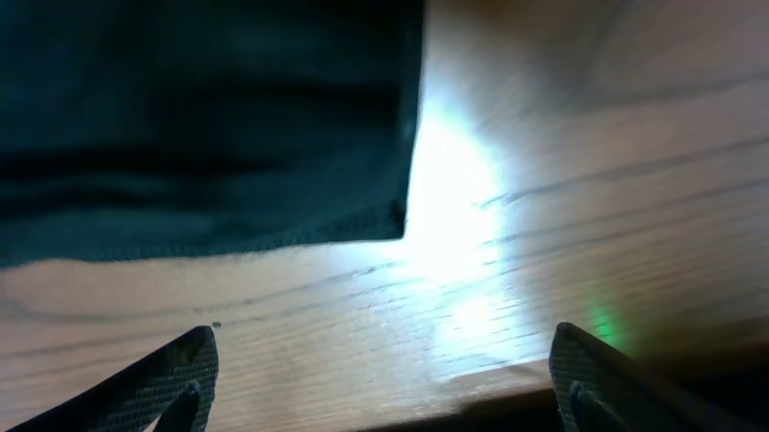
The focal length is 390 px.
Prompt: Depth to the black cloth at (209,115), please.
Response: The black cloth appears at a camera distance of 11.3 centimetres.

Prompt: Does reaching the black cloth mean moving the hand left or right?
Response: Relative to the gripper, the black cloth is on the left.

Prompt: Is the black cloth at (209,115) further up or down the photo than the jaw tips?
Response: The black cloth at (209,115) is further up in the photo.

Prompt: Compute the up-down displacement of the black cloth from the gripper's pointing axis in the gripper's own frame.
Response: In the tool frame, the up-or-down offset from the tool line to the black cloth is 5.0 centimetres up.

